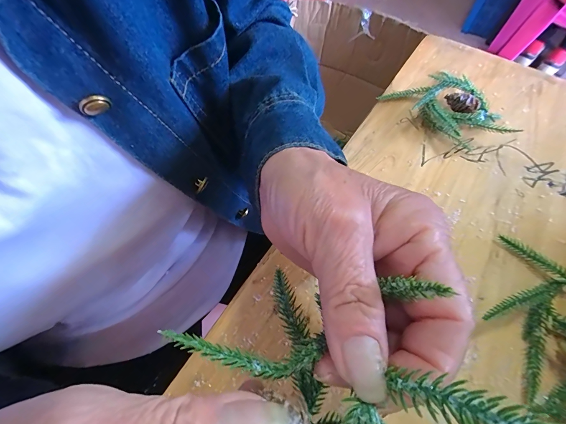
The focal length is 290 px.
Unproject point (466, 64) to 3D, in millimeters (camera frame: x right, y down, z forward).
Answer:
(251, -202, 395)

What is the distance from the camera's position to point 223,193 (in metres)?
0.262

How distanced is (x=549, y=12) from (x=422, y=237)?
4.993ft

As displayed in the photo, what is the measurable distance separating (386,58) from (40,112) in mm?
1064

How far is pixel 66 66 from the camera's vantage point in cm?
13.5

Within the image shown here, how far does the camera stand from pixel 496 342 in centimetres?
22.5

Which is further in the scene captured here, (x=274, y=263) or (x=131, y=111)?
(x=274, y=263)

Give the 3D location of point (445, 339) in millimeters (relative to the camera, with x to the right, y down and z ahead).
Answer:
(54, 42, 96)

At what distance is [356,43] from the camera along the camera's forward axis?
39.78 inches

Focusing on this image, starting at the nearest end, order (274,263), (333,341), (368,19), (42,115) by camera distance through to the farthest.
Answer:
(333,341) < (42,115) < (274,263) < (368,19)

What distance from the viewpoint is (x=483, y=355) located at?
0.220 meters

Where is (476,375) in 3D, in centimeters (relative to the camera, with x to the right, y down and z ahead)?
(14.3, 12.1, 21.3)

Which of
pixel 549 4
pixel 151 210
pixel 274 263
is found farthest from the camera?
pixel 549 4

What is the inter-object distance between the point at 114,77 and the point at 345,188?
0.130 m

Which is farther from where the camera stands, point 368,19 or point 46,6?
point 368,19

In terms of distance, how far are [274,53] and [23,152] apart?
170 millimetres

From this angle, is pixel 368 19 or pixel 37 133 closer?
pixel 37 133

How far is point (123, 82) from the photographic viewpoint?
150mm

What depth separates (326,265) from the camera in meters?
0.106

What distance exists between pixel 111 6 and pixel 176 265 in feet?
0.730

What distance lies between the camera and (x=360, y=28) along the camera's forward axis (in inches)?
37.02

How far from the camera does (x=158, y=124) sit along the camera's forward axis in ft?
0.560

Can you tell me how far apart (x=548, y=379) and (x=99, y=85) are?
351 millimetres
